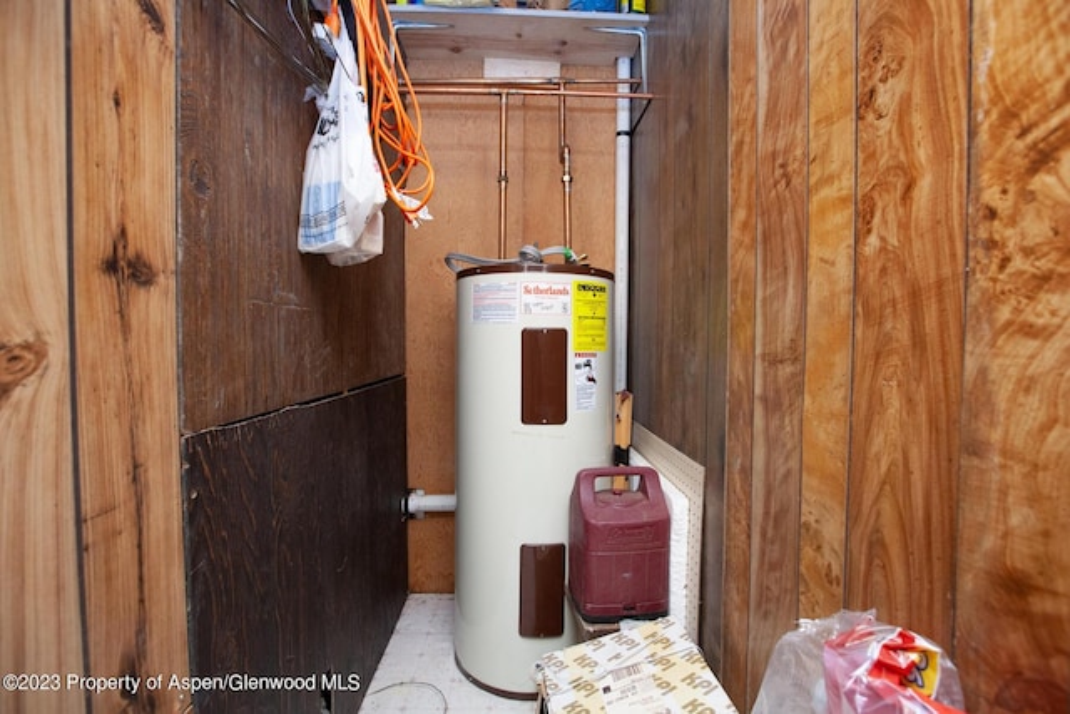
Q: distance between the copper pipe @ <520, 91> and the white plastic bag @ <341, 173>, in cm?
91.9
what's the gap in depth from the white plastic bag @ <341, 173> to the white electric water heater @ <524, 457>
Measure in cm.
33.5
Which of these is closer to the viewer: the yellow warning label on water heater @ <589, 316> or the copper pipe @ <520, 91>?
yellow warning label on water heater
Camera distance of point <1054, 40>, in cm?
57.1
Depth to point <154, 45>, please. Measure in cm.
75.5
Can you tell how far point <76, 405> is from the camera, in cm?
69.3
How much distance separates the camera from point <64, 494>, in cm?
68.6
